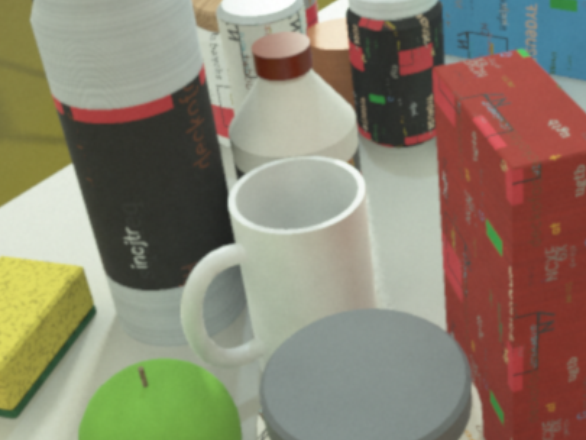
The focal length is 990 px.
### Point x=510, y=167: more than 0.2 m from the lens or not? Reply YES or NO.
YES

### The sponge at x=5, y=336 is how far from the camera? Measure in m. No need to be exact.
0.52 m

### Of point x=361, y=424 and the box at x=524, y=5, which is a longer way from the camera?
the box at x=524, y=5

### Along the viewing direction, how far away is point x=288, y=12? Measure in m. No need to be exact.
0.58 m

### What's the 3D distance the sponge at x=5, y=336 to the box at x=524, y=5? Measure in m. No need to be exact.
0.44 m

